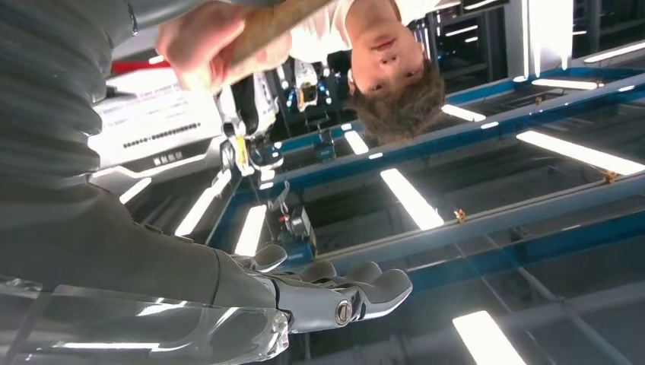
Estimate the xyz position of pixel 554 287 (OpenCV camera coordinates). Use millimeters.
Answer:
(1492, 644, 2080)

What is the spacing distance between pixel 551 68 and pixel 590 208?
11.618ft

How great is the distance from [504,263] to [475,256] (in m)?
0.232

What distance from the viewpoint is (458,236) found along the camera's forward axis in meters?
2.456

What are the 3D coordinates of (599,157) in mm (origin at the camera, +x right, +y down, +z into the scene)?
(2326, -248, 2710)

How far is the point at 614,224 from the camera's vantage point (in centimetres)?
217.8

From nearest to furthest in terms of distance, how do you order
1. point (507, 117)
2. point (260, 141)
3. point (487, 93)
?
1. point (260, 141)
2. point (507, 117)
3. point (487, 93)

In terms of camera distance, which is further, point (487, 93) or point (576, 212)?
point (487, 93)

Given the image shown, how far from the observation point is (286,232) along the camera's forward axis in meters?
2.323

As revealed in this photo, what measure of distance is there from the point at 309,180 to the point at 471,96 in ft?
9.735

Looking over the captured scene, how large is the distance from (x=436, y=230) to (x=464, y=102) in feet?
11.101

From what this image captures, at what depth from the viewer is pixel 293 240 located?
7.482ft

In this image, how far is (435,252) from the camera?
249.5 centimetres

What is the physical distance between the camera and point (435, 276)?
2.310 meters

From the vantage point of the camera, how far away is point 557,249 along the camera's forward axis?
2.252 meters

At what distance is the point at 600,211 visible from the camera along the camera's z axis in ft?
7.648

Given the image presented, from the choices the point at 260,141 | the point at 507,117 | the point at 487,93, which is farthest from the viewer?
the point at 487,93

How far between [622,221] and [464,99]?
332.2 centimetres

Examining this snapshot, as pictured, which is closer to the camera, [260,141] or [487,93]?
[260,141]

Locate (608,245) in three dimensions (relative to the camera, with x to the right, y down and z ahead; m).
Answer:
(1.965, 0.401, 2.217)

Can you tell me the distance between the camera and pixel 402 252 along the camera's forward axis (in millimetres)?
2501

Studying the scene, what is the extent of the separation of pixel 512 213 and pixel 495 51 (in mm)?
4026
